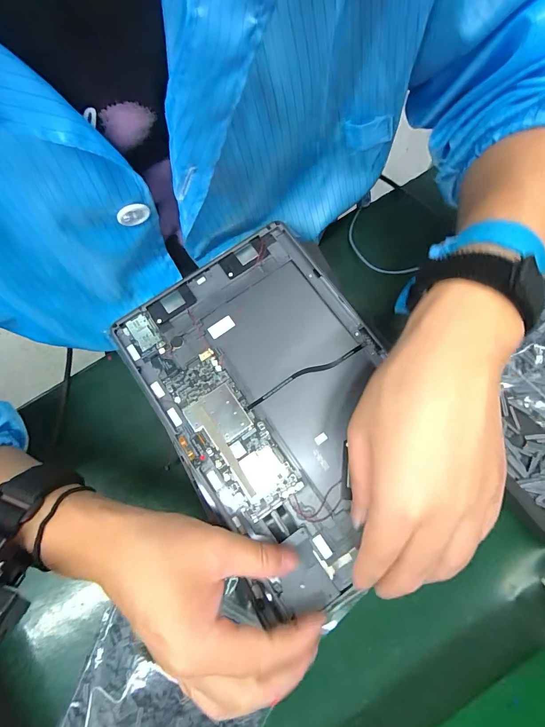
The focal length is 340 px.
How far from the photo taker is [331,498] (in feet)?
0.774

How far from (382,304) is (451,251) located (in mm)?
143

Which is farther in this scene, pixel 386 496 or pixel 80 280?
pixel 80 280

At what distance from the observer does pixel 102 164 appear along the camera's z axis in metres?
0.173

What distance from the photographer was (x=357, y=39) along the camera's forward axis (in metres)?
0.192

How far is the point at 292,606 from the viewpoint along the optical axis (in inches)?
8.63

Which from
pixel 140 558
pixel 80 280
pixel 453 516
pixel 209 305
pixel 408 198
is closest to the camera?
pixel 453 516

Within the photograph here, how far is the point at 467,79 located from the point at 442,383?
0.653 ft

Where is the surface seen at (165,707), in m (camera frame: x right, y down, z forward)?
(-0.079, 0.255, 0.250)

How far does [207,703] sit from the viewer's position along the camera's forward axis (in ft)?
0.595

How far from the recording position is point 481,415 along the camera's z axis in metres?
0.156

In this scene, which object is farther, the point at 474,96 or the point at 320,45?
the point at 474,96

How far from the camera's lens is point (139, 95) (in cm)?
15.9

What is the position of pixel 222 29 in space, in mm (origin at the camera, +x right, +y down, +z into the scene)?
(-20, -136, 138)

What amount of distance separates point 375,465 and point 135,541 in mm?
135

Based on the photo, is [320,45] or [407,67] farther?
[407,67]

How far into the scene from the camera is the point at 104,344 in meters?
0.277

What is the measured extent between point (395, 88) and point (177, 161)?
0.459 ft

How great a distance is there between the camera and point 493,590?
10.41 inches

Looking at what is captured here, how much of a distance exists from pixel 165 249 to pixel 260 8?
0.505 feet

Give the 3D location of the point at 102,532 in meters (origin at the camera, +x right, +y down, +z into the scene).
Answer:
(-0.092, 0.092, 0.183)

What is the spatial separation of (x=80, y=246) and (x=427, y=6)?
0.227 metres

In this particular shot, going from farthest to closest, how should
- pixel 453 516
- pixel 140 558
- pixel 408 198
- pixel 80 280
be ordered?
1. pixel 408 198
2. pixel 80 280
3. pixel 140 558
4. pixel 453 516
